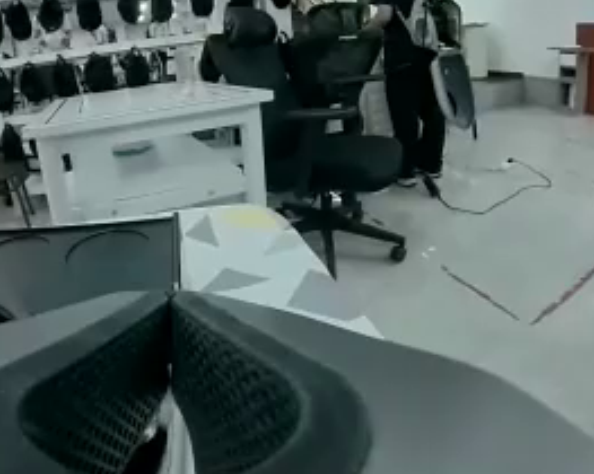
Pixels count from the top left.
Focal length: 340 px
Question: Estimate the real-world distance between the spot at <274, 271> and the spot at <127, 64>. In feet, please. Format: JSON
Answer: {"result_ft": 6.0}

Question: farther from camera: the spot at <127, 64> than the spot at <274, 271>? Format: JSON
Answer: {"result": true}

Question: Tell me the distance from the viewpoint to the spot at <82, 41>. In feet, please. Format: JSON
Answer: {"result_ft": 5.0}

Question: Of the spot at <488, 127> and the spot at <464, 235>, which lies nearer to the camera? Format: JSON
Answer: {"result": "spot at <464, 235>"}

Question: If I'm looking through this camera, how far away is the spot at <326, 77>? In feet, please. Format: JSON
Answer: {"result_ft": 5.0}

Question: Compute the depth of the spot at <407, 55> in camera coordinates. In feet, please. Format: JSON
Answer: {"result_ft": 6.0}

